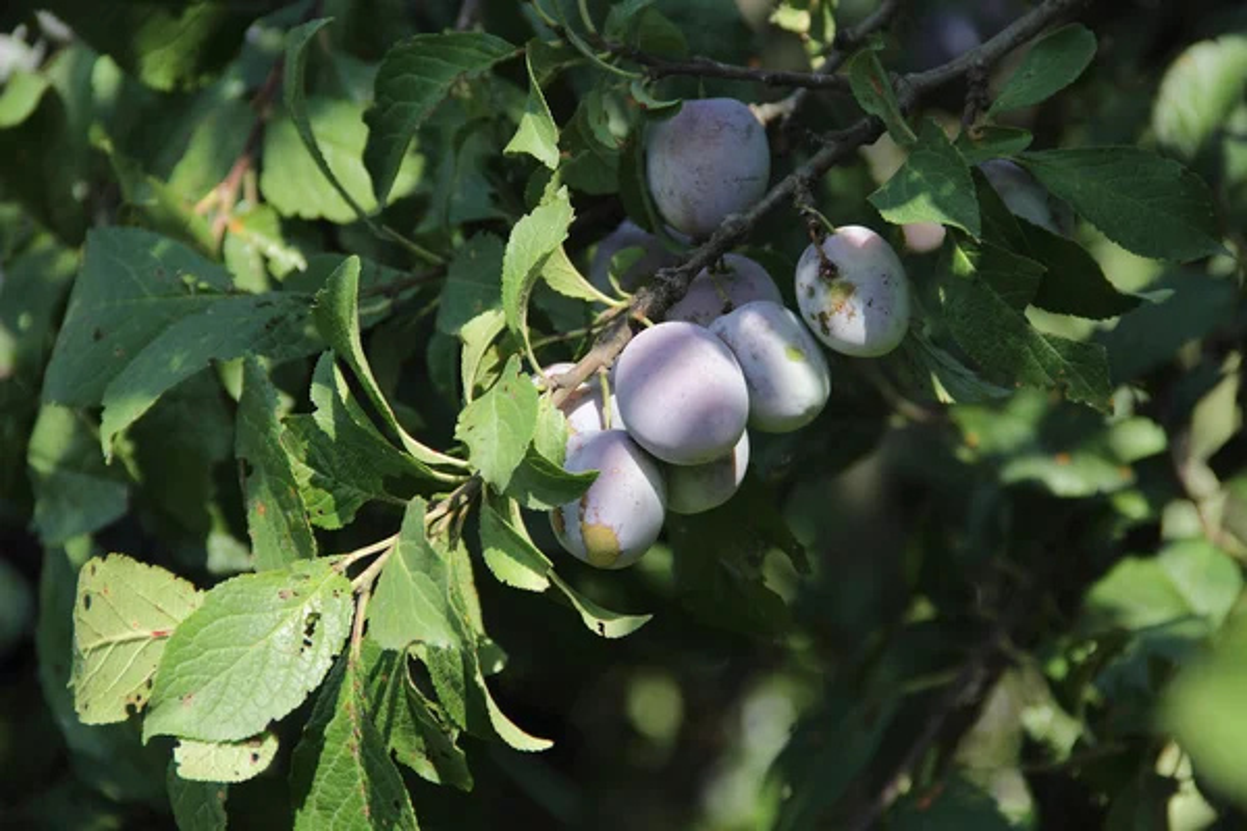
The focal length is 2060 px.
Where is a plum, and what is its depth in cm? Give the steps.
Pixel: (682, 393)
Edge pixels: (647, 329), (718, 458)
Apparent size = √((718 − 647)² + (458 − 329)²) = 147 px
Actual size ≈ 3.5 cm
Distance from the camera = focal length × actual size / apparent size = 2060 × 3.5 / 147 = 49.0 cm
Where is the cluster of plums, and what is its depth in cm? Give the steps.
Pixel: (715, 343)
Edge pixels: (603, 564), (765, 136)
Apparent size = √((765 − 603)² + (564 − 136)²) = 458 px
Actual size ≈ 11.4 cm
Distance from the camera = focal length × actual size / apparent size = 2060 × 11.4 / 458 = 51.3 cm
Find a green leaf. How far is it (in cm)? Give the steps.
Pixel: (158, 323)
Edge pixels: (57, 339), (304, 300)
Apparent size = √((304 − 57)² + (339 − 300)²) = 250 px
Actual size ≈ 7.6 cm
Distance from the camera = focal length × actual size / apparent size = 2060 × 7.6 / 250 = 62.6 cm
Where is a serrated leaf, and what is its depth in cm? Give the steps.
Pixel: (352, 352)
Edge pixels: (327, 283), (431, 476)
Apparent size = √((431 − 327)² + (476 − 283)²) = 219 px
Actual size ≈ 5.3 cm
Distance from the camera = focal length × actual size / apparent size = 2060 × 5.3 / 219 = 49.9 cm
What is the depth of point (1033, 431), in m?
0.771
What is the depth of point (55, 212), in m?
0.771
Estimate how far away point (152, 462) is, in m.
0.685
